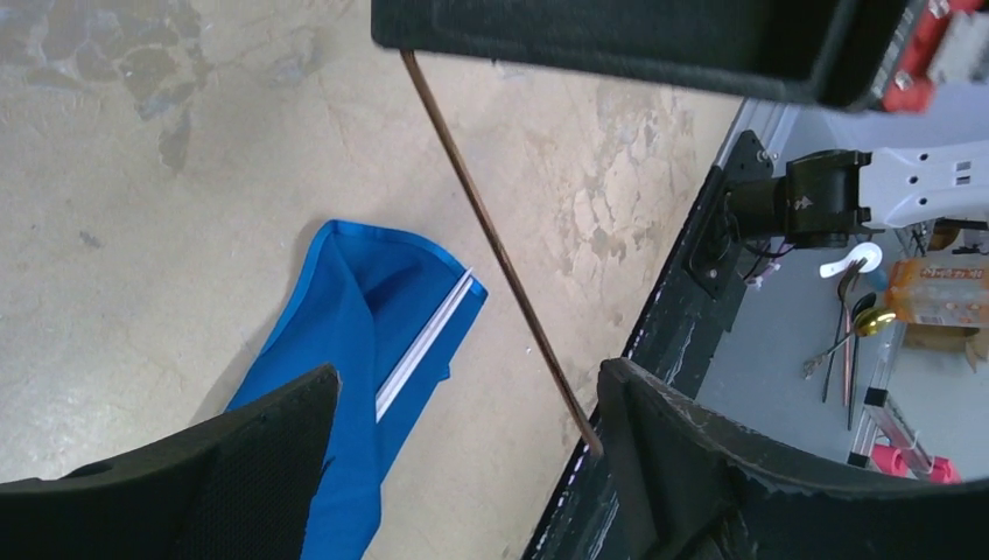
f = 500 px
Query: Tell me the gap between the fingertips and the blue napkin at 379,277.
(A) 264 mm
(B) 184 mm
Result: B
